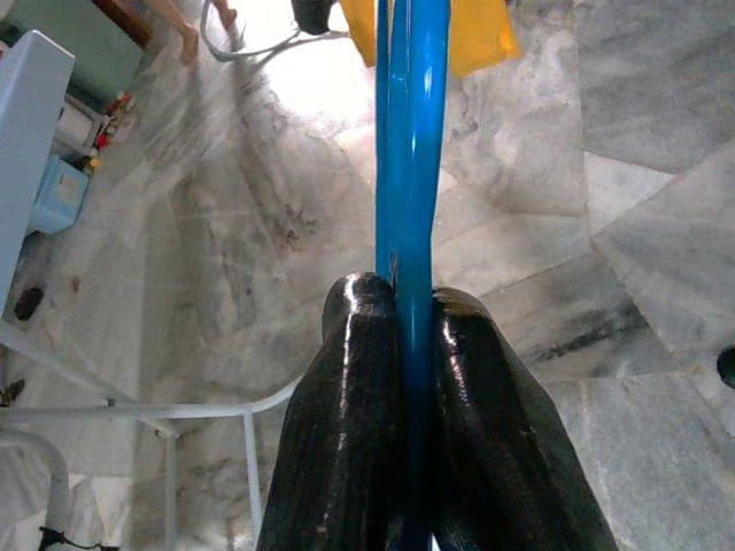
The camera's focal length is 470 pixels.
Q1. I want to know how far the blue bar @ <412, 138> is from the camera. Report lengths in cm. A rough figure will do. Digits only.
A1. 7

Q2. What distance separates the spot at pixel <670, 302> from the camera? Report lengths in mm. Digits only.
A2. 726

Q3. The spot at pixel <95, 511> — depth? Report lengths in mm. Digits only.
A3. 1193

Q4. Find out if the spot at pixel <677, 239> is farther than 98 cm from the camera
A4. No.

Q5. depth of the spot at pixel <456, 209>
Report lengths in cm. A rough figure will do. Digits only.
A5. 100

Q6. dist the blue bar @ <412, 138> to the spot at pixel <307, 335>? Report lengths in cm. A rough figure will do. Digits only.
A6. 102

